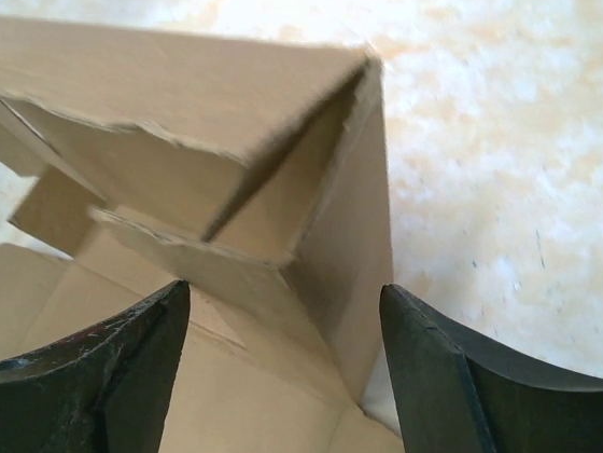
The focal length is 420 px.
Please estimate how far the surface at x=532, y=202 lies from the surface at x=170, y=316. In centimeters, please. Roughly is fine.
24cm
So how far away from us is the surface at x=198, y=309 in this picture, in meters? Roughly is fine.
0.29m
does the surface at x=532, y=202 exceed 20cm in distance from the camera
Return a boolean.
true
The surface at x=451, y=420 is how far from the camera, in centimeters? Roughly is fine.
9cm
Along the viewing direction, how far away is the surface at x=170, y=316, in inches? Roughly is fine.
5in
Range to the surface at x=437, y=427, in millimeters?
95mm
